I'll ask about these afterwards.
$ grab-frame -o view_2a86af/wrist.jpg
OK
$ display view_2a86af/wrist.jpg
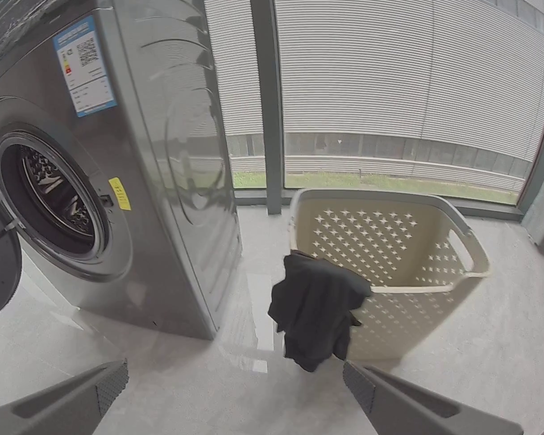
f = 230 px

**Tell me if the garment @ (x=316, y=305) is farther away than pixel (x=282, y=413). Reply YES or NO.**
NO

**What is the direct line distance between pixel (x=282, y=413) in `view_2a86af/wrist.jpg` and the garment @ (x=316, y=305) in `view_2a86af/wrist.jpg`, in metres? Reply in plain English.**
approx 0.326 metres

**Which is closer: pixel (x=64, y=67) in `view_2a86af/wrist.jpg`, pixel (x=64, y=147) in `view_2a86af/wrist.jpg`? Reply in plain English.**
Pixel (x=64, y=67) in `view_2a86af/wrist.jpg` is the nearer one.

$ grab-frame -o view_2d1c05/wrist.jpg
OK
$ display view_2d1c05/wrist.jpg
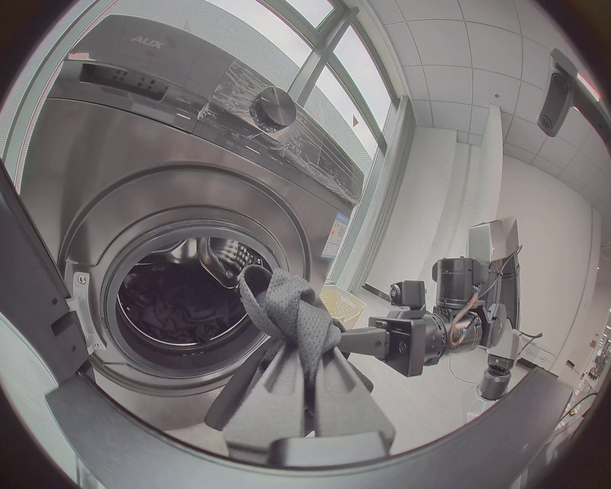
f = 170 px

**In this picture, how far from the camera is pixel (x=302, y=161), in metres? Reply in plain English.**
0.239 metres or so.

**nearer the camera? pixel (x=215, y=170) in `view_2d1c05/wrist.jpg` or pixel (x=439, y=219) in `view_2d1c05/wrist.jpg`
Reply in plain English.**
Pixel (x=215, y=170) in `view_2d1c05/wrist.jpg` is the nearer one.

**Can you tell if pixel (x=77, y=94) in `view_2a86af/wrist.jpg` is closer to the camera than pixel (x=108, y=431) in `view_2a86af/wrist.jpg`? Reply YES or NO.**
YES

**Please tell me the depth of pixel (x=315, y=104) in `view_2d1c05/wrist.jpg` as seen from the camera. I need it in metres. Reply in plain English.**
1.032 metres, roughly.

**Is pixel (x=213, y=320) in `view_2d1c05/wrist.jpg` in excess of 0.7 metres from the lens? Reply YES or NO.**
NO

